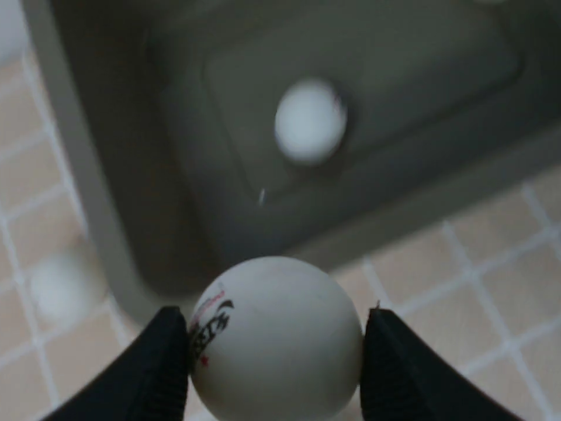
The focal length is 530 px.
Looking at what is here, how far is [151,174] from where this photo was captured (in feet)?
0.89

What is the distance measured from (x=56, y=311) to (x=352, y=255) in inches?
7.08

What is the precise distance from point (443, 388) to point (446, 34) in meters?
0.28

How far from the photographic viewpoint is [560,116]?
0.30 metres

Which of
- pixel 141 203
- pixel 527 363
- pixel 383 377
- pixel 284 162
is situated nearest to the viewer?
pixel 383 377

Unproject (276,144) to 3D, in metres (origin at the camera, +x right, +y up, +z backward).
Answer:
(-0.002, 0.040, -0.315)

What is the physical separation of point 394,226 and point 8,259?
9.50 inches

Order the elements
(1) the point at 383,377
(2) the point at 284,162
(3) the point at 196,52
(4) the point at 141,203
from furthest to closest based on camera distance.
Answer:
1. (3) the point at 196,52
2. (2) the point at 284,162
3. (4) the point at 141,203
4. (1) the point at 383,377

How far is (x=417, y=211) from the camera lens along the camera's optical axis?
20.7cm

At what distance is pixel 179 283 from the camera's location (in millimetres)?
238

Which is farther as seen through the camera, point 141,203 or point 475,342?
point 475,342

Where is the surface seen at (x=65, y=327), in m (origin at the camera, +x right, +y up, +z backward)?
(-0.126, -0.069, -0.307)

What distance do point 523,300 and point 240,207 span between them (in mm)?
161

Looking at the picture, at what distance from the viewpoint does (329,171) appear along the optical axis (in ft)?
1.01

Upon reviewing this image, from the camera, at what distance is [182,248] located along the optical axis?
266 mm

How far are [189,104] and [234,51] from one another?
0.04 m

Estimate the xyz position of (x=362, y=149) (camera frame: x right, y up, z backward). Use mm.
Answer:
(47, 35, -308)

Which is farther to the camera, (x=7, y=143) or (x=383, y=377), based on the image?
(x=7, y=143)

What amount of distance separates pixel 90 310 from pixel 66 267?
1.19 inches

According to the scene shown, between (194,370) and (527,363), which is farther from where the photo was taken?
(527,363)

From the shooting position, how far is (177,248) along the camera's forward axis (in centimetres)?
26.0

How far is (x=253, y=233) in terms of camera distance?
11.98 inches

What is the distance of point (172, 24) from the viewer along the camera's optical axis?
340mm
